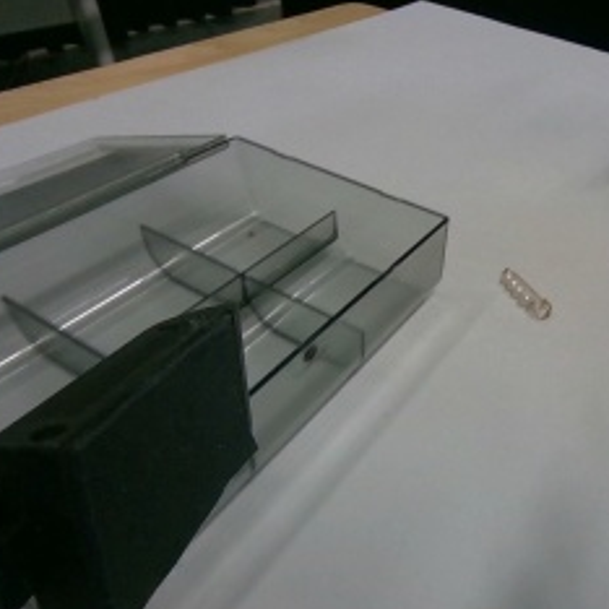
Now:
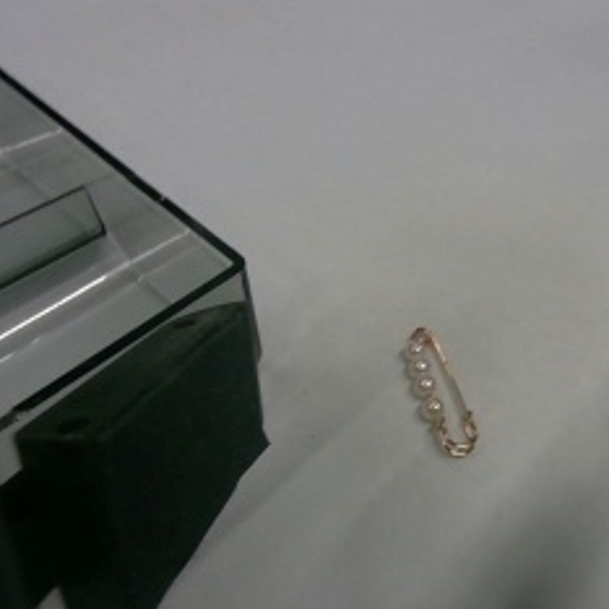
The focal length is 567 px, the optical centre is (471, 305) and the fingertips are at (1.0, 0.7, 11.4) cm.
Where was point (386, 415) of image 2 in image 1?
[502, 306]
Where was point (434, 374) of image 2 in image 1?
[520, 287]
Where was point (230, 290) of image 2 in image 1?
[438, 236]
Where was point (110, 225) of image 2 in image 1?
[342, 231]
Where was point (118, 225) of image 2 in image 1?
[348, 229]
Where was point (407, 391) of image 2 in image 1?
[509, 295]
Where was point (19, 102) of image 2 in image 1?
[287, 166]
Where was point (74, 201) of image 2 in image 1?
[327, 219]
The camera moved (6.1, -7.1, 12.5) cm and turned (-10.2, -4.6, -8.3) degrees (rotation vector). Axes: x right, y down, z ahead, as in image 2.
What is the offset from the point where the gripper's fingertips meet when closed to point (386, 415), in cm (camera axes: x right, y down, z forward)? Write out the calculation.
Same point in image 1: (502, 306)
Lens distortion: small
Corrected for the turn = (502, 306) rotated by (10.2, 4.6, 8.3) degrees = (556, 212)
Disparity in y = 212 - 415 = -203 px
Pixels from centre = 212 - 305 = -93 px
Depth = (focal length * move down - pixels from centre * move ahead) / disparity = (567 * (-7.1) - (-93) * 12.5) / (-203) = (-4025.7 - (-1162.5)) / (-203) = -2863.2 / (-203) = 14.1 cm
Right of the camera = (x - centre x) * depth / focal length = (386 - 471) * 14.1 / 567 = -2.1 cm
Down from the camera = (y - centre y) * depth / focal length = (415 - 305) * 14.1 / 567 = 2.7 cm
Offset = (right, down, depth) - fingertips = (-2.1, 2.7, 14.1) - (1.0, 0.7, 11.4) = (-3.1, 2.0, 2.7) cm
If I closed now, would that point be between the fingertips? no
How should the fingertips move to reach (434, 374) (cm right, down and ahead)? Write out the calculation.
Same point in image 1: (520, 287)
Lens distortion: small
Corrected for the turn = (520, 287) rotated by (10.2, 4.6, 8.3) degrees = (577, 195)
Disparity in y = 195 - 374 = -179 px
Pixels from centre = 195 - 305 = -110 px
Depth = (focal length * move down - pixels from centre * move ahead) / disparity = (567 * (-7.1) - (-110) * 12.5) / (-179) = (-4025.7 - (-1375)) / (-179) = -2650.7 / (-179) = 14.8 cm
Right of the camera = (x - centre x) * depth / focal length = (434 - 471) * 14.8 / 567 = -1.0 cm
Down from the camera = (y - centre y) * depth / focal length = (374 - 305) * 14.8 / 567 = 1.8 cm
Offset = (right, down, depth) - fingertips = (-1.0, 1.8, 14.8) - (1.0, 0.7, 11.4) = (-2.0, 1.1, 3.4) cm
If I closed now, would that point be between the fingertips? no
